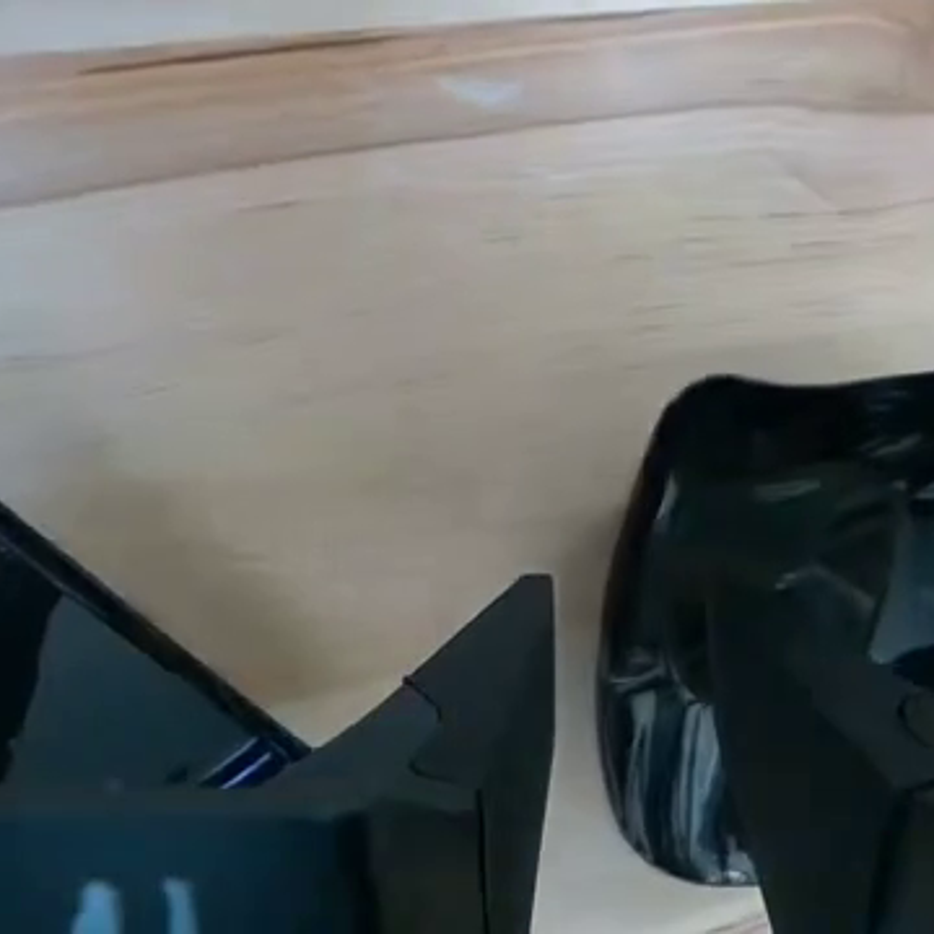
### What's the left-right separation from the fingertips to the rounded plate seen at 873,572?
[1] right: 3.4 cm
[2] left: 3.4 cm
[1] right: 3.4 cm

